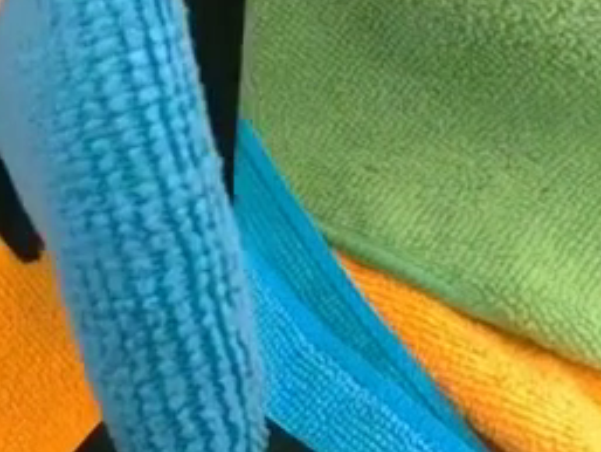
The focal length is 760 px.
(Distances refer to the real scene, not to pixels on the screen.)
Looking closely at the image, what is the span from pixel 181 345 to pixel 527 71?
14.7 cm

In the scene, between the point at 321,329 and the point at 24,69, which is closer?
the point at 24,69

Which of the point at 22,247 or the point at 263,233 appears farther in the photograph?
the point at 263,233

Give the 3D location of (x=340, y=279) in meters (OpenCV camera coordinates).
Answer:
(0.008, 0.013, 0.185)

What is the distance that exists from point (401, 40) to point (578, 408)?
0.095 meters

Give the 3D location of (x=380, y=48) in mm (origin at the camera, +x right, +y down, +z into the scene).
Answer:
(18, -43, 201)

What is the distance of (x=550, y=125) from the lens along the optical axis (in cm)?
20.2

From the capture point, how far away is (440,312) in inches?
7.55

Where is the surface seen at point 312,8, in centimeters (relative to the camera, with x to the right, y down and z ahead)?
(0.2, -5.4, 20.0)

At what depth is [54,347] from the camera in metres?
0.187

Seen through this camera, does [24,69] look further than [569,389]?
No

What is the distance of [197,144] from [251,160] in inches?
4.29

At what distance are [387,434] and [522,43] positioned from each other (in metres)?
0.096

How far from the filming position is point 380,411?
0.175 meters

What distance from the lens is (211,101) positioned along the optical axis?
132 millimetres

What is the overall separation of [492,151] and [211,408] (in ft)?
0.471

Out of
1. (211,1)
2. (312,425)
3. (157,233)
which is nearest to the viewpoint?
(157,233)

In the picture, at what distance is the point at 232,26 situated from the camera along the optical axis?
0.415ft

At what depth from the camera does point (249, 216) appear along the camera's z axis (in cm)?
18.4

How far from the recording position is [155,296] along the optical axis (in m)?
0.072

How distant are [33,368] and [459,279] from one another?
0.107 m

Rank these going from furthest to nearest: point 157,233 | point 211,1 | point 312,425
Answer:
point 312,425 → point 211,1 → point 157,233

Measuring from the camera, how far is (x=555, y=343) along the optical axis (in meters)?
0.191
